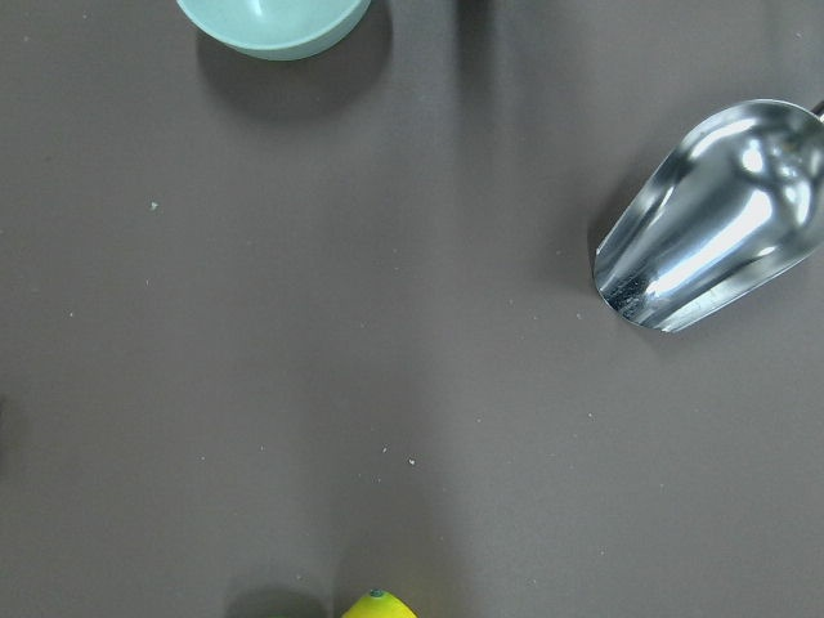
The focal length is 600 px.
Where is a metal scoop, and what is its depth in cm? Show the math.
Position in the image: (710, 218)
Opposite edges: (678, 145), (764, 283)
Apparent size = √((764 - 678)² + (283 - 145)²) = 163 px
Actual size ≈ 9.7 cm
Depth = focal length · actual size / apparent size = 600 · 9.7 / 163 = 35.7 cm
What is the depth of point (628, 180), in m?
0.386
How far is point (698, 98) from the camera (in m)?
0.384
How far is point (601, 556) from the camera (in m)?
0.379
